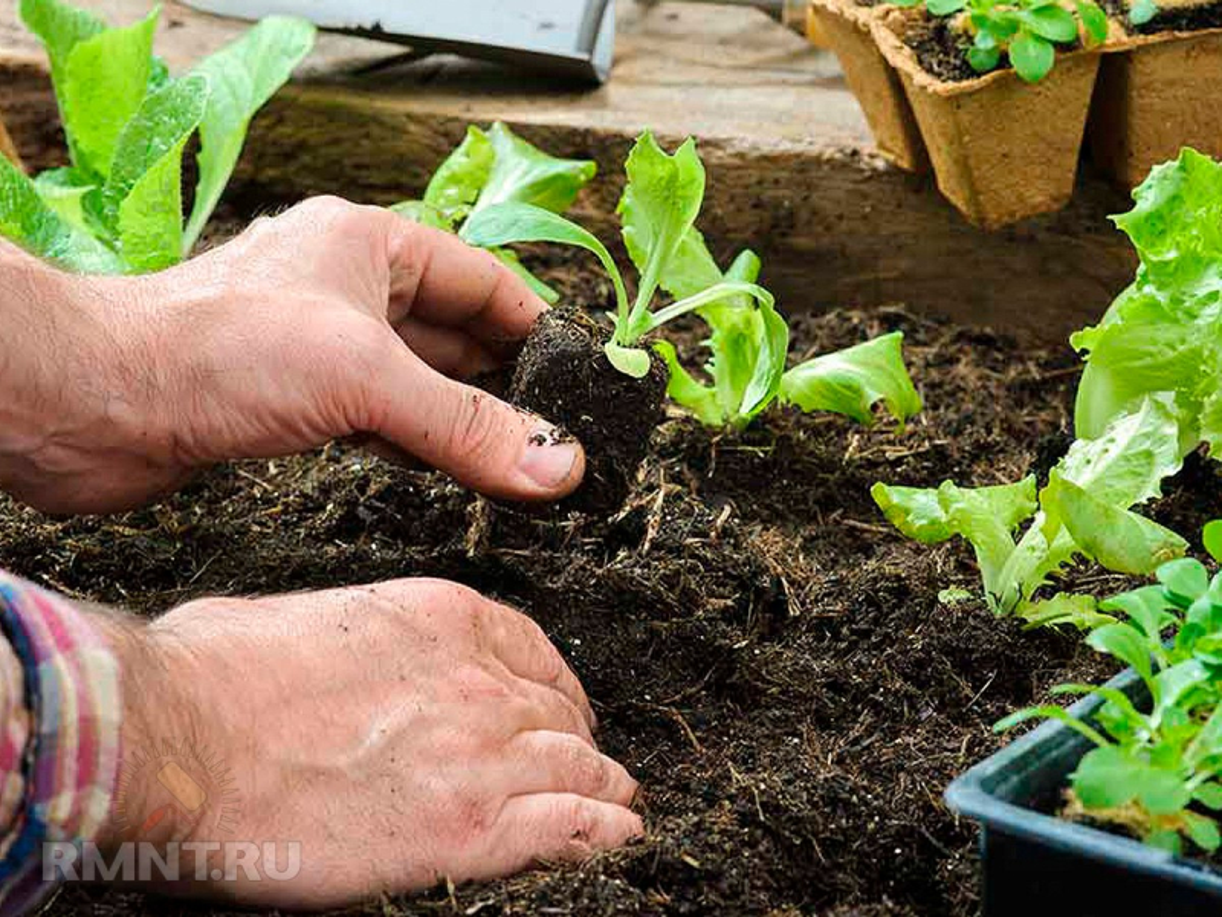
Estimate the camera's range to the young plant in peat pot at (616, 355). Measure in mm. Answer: The depth at the young plant in peat pot at (616, 355) is 763mm.
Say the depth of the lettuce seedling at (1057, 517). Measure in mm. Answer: In camera coordinates, the lettuce seedling at (1057, 517) has a depth of 746mm.
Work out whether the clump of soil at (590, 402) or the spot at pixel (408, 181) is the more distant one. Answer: Comparing the spot at pixel (408, 181) and the clump of soil at (590, 402), the more distant object is the spot at pixel (408, 181).
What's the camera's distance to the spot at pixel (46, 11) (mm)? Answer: The spot at pixel (46, 11) is at a depth of 976mm.
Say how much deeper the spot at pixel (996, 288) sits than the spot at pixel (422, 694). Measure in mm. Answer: The camera's distance to the spot at pixel (996, 288) is greater than its distance to the spot at pixel (422, 694) by 312mm.
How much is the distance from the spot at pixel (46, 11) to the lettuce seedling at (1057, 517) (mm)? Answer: In the real scene, the spot at pixel (46, 11) and the lettuce seedling at (1057, 517) are separated by 448mm, point to point.
